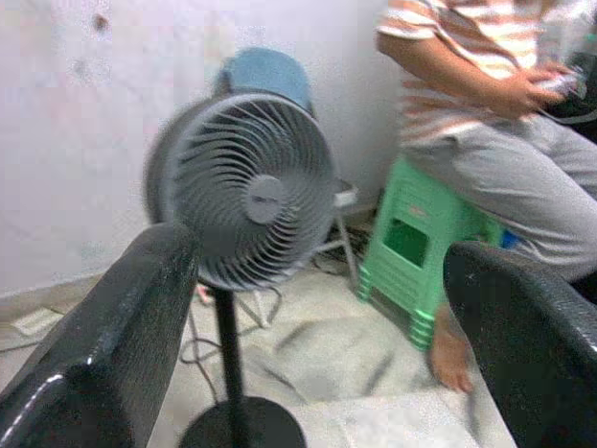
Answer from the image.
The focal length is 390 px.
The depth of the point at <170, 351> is 84 mm.
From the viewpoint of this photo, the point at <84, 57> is 1057 mm away.
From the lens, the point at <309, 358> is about 1094 mm away.
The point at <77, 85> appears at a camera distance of 1072 mm.
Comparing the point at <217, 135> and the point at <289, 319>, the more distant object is the point at <289, 319>.
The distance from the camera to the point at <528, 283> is 72 mm.
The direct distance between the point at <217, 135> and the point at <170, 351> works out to 395 mm.
